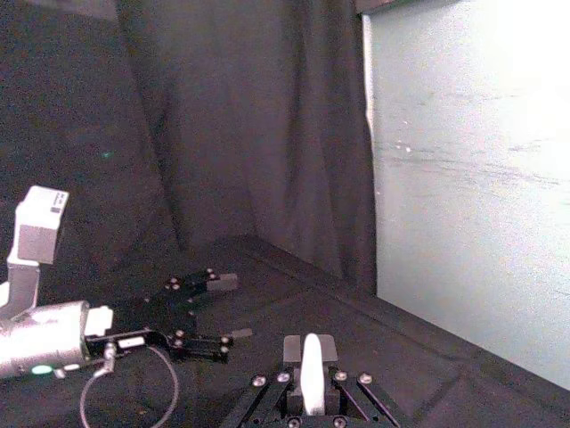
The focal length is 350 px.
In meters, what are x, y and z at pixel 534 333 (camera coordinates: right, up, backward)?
(0.478, -0.228, -0.664)

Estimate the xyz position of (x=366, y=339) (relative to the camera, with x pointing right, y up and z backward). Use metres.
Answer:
(0.109, -0.166, -0.466)

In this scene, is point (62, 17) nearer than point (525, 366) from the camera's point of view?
Yes

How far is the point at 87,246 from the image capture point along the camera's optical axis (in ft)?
2.327

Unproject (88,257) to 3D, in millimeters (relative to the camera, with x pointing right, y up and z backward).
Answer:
(-401, -88, -713)

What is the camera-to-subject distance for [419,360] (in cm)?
41.9

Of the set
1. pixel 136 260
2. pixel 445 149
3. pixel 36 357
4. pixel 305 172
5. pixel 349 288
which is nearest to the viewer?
pixel 36 357

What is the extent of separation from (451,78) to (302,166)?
0.369 m

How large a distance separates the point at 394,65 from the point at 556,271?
51.0cm

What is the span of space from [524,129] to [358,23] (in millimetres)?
412

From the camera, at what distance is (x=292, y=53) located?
0.776m

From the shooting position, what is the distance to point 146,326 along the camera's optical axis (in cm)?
33.4

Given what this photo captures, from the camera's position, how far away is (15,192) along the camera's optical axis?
0.632 meters

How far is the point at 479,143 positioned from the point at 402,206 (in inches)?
9.22

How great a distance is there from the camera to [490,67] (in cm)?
61.0

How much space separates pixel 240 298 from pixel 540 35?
637 mm

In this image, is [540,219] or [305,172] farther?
[305,172]

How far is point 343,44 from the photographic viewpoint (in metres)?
0.778

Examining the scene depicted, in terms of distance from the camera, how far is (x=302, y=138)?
0.843 meters

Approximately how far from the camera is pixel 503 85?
0.600 meters

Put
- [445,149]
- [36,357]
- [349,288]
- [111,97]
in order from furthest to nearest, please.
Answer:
[445,149] → [111,97] → [349,288] → [36,357]

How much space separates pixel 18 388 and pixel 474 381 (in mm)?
550

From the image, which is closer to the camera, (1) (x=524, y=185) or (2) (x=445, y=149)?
(1) (x=524, y=185)
